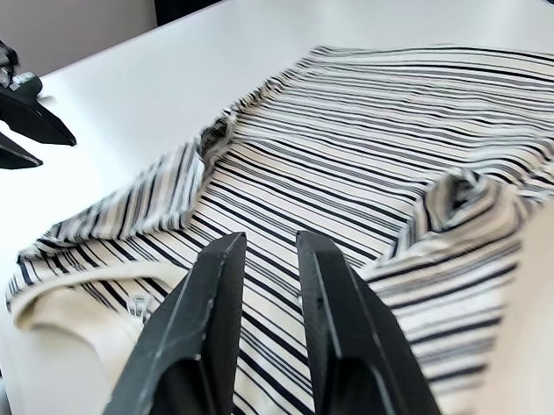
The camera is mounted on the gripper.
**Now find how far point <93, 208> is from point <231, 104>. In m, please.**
0.208 meters or so.

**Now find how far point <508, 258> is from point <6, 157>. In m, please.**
0.293 meters or so.

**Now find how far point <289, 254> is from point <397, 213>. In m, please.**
0.081 meters or so.

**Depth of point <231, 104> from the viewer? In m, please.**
That's 0.355 meters.

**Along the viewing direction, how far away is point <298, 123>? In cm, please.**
About 30.0 centimeters.

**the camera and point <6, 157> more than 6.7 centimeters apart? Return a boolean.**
True

